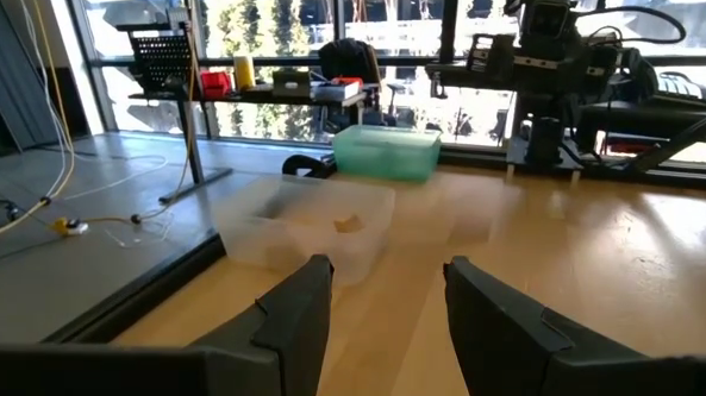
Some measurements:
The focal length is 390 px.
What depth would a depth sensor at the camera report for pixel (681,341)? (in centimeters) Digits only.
31.5
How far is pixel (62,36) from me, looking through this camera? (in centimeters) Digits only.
429.8
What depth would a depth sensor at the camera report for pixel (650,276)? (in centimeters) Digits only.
40.1
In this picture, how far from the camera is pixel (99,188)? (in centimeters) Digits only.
328.6
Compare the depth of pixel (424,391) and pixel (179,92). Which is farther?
pixel (179,92)
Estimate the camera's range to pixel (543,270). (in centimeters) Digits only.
41.9
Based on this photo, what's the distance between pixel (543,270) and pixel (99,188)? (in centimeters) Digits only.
373.3
